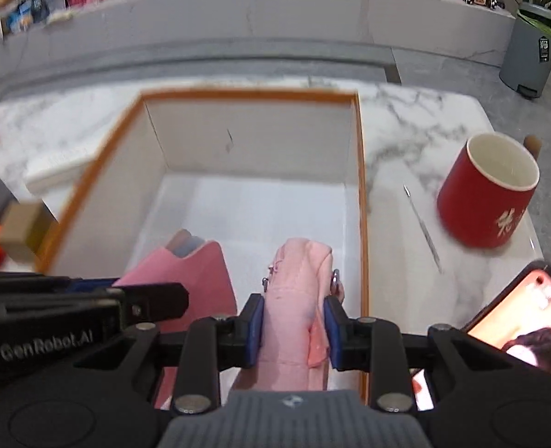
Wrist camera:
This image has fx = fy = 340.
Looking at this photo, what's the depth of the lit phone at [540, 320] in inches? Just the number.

5.0

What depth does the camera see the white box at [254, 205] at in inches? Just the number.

14.2

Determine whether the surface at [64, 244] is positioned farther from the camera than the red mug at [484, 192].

No.

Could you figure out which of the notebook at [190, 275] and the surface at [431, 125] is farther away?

surface at [431, 125]

